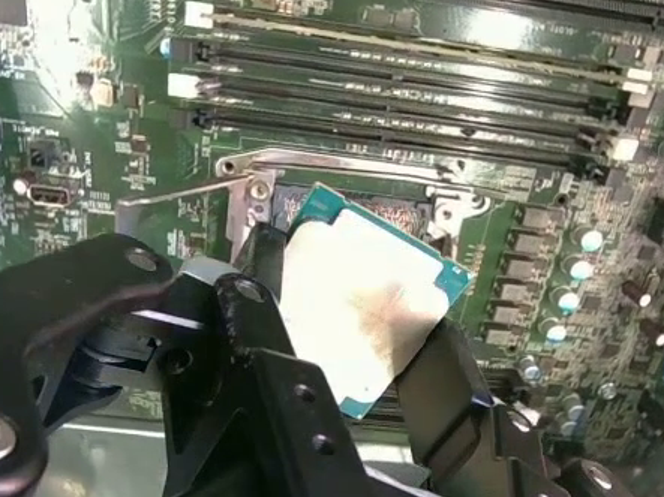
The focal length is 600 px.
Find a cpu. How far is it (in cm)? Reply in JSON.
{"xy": [363, 312], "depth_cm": 14.7}
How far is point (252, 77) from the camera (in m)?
0.20
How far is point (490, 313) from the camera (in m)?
0.25
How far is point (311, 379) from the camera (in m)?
0.09
